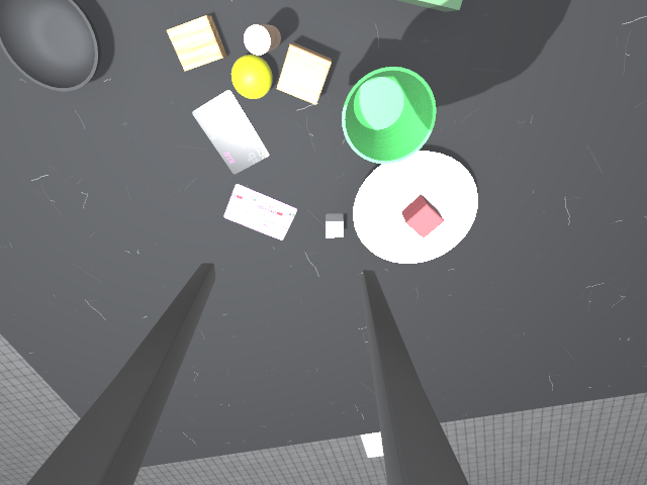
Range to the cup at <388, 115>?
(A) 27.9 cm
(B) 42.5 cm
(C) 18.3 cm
B
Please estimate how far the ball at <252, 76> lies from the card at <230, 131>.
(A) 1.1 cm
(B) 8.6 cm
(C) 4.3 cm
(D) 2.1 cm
B
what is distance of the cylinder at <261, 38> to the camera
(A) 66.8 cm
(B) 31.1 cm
B
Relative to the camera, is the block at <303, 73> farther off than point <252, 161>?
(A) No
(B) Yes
A
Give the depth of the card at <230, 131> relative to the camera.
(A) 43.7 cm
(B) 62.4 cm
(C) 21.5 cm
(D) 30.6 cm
A
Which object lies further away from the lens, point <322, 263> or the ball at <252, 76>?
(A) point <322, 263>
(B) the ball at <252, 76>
A
